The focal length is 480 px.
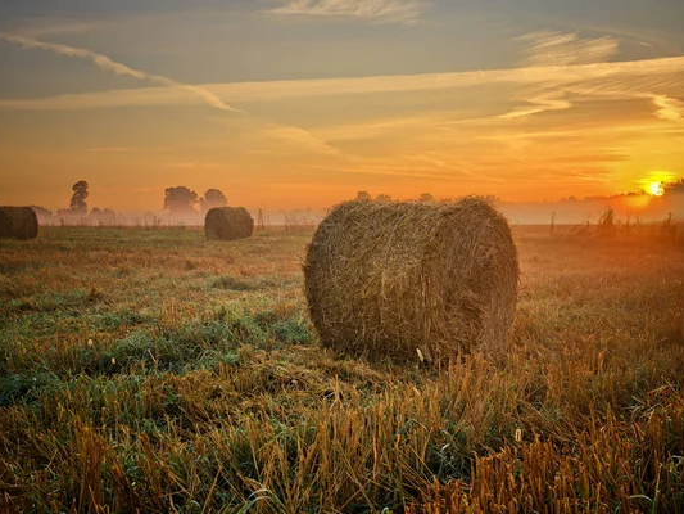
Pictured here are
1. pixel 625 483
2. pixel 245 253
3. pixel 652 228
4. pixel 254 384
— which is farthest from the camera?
pixel 652 228

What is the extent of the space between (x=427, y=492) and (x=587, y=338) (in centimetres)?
529

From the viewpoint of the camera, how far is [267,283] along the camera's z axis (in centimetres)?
1411

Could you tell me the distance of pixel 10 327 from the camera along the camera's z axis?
8.77m

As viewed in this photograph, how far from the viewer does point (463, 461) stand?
371 cm

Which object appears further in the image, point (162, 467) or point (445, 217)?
point (445, 217)

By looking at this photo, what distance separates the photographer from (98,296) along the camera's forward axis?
11.4 metres

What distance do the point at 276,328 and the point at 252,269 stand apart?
29.3ft

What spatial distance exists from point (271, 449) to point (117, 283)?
440 inches

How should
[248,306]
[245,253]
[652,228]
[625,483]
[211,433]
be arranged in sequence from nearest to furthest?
[625,483]
[211,433]
[248,306]
[245,253]
[652,228]

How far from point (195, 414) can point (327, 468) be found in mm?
2042

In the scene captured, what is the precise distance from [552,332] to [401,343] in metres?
3.18

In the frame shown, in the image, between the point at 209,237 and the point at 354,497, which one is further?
the point at 209,237

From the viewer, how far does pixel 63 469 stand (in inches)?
138

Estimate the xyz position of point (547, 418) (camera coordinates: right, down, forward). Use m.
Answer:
(1.91, 1.50, 4.38)

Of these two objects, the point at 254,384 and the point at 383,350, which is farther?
the point at 383,350

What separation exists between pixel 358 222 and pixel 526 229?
66988mm

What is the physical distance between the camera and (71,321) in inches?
362

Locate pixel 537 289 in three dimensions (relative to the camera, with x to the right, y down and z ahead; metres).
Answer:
(5.36, 0.90, 12.97)

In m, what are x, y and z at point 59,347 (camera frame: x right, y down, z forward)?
(-3.83, 1.23, 6.64)

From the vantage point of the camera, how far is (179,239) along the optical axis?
32.7 metres

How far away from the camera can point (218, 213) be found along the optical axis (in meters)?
34.2

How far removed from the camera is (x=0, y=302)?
35.2 ft
